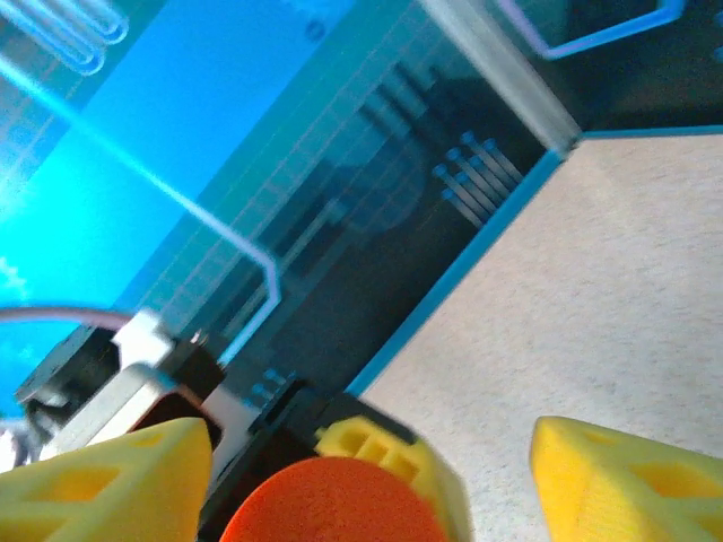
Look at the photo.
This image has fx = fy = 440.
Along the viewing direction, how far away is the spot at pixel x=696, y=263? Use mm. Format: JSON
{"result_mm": 428}
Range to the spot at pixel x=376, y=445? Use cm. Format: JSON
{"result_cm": 16.4}
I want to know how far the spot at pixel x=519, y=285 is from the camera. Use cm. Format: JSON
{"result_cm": 61.5}
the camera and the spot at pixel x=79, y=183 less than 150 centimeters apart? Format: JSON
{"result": true}
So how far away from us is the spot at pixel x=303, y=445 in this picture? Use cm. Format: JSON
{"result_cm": 17.8}
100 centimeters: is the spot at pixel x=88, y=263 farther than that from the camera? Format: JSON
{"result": false}
